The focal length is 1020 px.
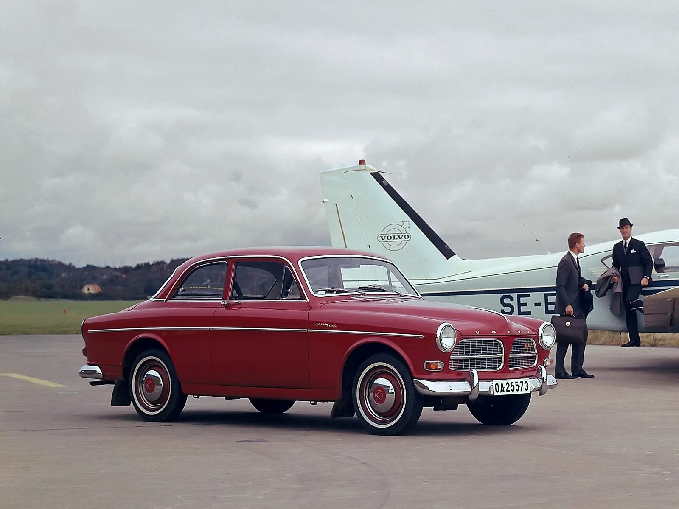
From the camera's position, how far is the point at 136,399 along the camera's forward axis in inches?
408

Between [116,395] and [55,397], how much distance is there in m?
3.01

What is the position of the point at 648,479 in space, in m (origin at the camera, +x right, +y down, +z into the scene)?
(1.94, 1.42, 6.41)

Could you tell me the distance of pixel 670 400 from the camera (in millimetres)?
11867

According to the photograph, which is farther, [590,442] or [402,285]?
[402,285]

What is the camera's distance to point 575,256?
52.2 ft

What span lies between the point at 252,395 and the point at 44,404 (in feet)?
12.3

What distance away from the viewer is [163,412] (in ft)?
33.2

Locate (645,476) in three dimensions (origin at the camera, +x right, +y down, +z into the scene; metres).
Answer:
(1.96, 1.42, 6.54)

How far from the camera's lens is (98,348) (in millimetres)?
10703

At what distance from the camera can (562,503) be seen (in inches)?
223

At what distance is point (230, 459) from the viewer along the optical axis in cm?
743

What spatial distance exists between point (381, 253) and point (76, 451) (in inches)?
547

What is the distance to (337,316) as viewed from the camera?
9.11 m

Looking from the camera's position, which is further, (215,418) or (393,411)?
(215,418)

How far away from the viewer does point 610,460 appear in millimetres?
7277

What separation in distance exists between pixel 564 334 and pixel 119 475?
942 centimetres

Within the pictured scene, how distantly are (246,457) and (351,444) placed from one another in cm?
106

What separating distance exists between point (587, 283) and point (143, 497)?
10821 mm

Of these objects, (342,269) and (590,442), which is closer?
(590,442)

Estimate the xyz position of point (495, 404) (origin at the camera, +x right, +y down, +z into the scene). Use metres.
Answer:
(1.50, 1.43, 9.77)
